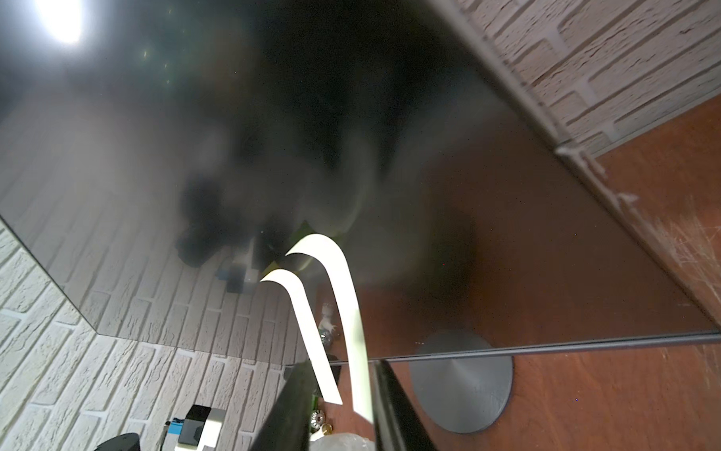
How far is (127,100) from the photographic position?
0.227ft

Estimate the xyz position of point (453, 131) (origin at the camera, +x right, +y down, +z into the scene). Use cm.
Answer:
(2.2, -2.1, 6.6)

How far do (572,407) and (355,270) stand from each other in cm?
37.6

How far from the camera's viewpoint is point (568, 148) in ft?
0.218

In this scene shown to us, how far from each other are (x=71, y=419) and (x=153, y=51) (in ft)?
2.893

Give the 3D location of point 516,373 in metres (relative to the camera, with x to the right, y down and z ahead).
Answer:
(0.222, 0.198, 0.400)

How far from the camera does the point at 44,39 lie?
0.059m

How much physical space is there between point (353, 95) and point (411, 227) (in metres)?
0.053

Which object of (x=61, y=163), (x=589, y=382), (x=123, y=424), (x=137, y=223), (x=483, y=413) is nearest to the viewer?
(x=61, y=163)

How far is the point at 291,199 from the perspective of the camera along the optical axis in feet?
0.313

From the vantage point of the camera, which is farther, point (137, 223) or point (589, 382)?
point (589, 382)

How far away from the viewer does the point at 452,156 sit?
7.2 cm

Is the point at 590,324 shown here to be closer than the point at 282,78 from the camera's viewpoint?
No

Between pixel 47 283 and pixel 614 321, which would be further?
pixel 47 283

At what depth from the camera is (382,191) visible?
3.41 inches

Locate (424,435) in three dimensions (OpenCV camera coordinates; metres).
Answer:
(0.015, 0.047, 0.065)

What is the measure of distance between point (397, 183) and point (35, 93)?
10.8 cm

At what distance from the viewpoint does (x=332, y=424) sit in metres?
0.676

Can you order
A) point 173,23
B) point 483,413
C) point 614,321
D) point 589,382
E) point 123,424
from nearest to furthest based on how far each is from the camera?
point 173,23 < point 614,321 < point 589,382 < point 483,413 < point 123,424

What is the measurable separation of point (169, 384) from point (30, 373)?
272mm

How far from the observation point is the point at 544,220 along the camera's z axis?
88 millimetres

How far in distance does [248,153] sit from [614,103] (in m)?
0.501

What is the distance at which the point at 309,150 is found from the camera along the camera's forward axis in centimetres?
7.6
